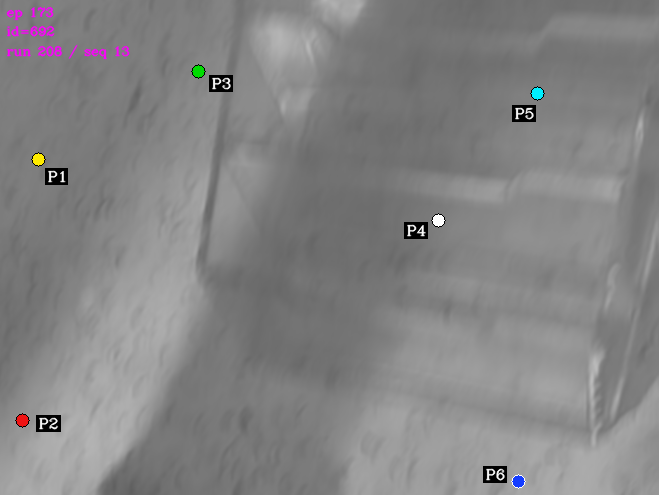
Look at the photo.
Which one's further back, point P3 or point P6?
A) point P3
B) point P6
A) point P3
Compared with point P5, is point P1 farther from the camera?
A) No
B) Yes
B) Yes
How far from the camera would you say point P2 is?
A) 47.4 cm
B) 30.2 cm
B) 30.2 cm
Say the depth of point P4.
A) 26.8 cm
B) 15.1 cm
A) 26.8 cm
